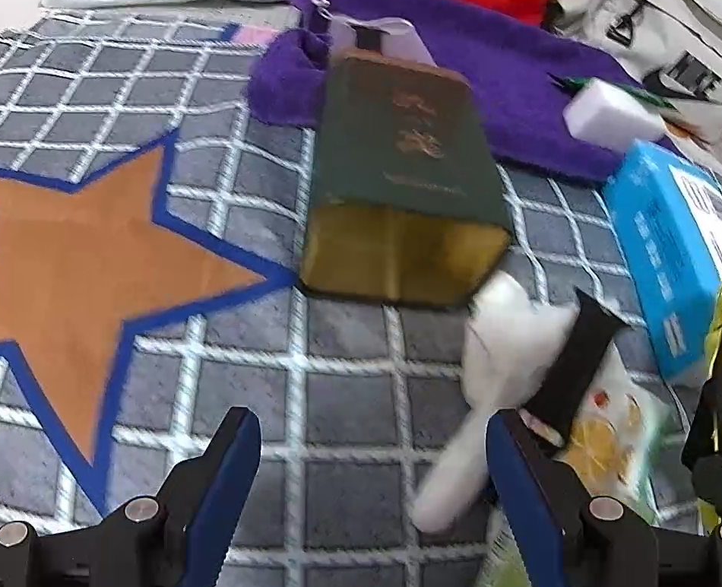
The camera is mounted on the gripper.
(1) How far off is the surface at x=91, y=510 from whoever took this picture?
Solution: 5.2 inches, roughly.
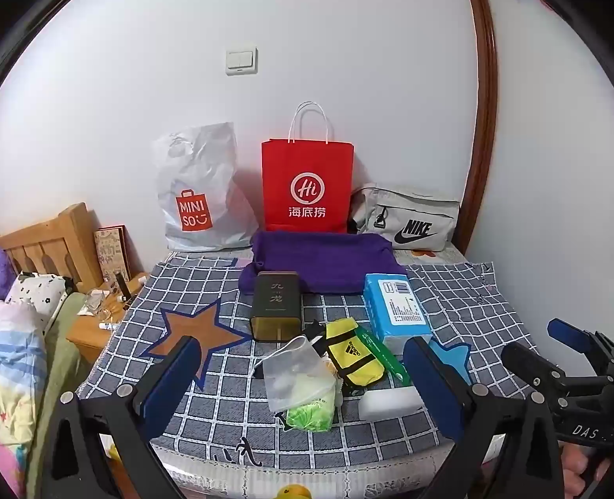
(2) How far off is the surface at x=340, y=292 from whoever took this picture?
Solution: 18.8 inches, roughly.
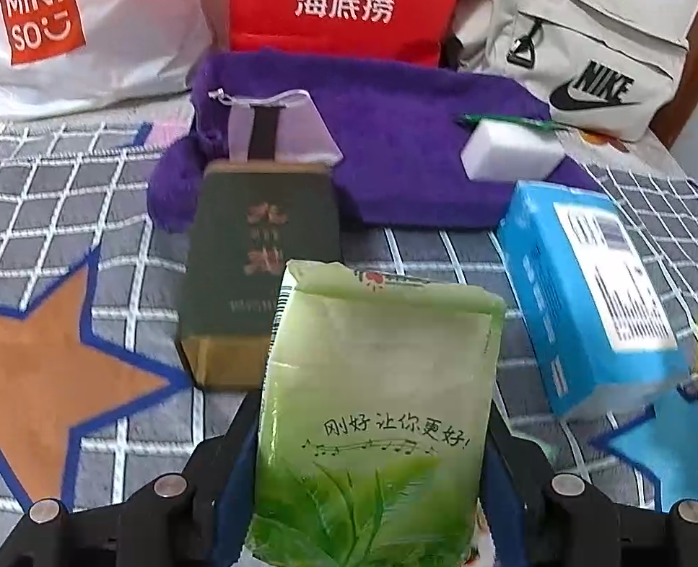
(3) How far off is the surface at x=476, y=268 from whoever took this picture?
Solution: 12.1 inches, roughly.
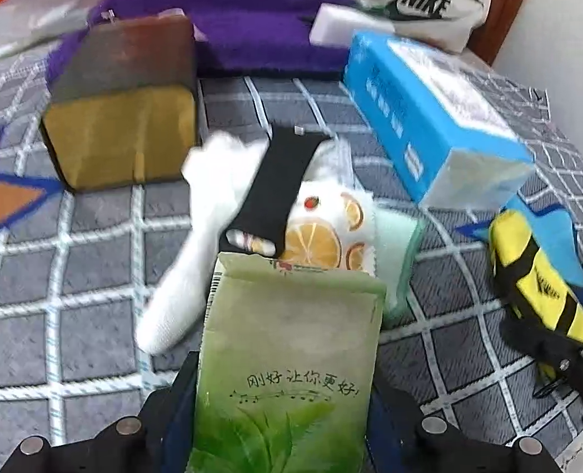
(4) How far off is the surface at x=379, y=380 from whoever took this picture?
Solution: 3.7 inches, roughly.
